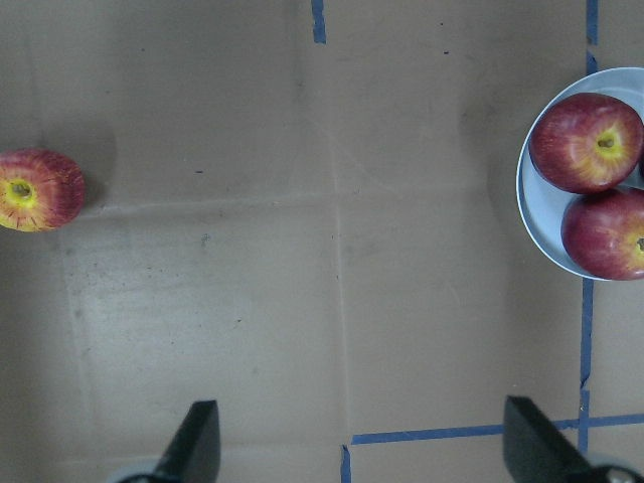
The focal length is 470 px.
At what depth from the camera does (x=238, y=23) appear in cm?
39.3

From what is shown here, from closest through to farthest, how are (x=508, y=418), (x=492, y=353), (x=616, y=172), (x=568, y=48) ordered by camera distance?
(x=508, y=418) → (x=616, y=172) → (x=568, y=48) → (x=492, y=353)

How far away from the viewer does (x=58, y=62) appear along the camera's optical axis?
39.6 centimetres

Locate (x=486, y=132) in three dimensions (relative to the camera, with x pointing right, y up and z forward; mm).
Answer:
(144, 98, 411)

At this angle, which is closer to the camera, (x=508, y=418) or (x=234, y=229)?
(x=508, y=418)

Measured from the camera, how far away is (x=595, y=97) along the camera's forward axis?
35.6cm

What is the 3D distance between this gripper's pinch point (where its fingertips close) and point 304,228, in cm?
27.4

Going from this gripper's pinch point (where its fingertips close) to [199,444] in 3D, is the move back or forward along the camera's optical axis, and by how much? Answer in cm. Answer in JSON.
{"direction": "back", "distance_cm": 3.5}

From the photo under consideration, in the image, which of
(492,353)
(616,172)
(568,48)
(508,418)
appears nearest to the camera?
(508,418)

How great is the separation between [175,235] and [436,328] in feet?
0.840

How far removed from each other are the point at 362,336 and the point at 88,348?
0.258 m

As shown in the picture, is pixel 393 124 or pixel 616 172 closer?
pixel 616 172

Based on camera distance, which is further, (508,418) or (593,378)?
(593,378)

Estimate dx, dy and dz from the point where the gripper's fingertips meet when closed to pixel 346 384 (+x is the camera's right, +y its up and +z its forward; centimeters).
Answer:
(1.0, -7.9, 28.9)

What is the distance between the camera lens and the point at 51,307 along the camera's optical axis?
16.94 inches

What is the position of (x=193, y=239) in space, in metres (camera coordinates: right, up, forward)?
(-0.117, 0.003, 0.423)

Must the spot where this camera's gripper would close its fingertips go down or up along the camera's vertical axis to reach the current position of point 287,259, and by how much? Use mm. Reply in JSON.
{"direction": "up", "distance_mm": 43}

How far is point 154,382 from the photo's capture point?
44.4 cm

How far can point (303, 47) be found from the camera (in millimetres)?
397

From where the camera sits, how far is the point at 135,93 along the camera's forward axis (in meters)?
0.401

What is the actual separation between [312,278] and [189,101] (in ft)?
0.622

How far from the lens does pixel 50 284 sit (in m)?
0.427

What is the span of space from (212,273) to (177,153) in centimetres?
11.1

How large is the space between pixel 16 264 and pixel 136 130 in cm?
16.6

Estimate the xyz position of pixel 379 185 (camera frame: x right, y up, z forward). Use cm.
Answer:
(5.0, 5.1, 41.8)

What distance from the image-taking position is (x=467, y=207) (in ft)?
1.386

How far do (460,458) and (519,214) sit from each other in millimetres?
248
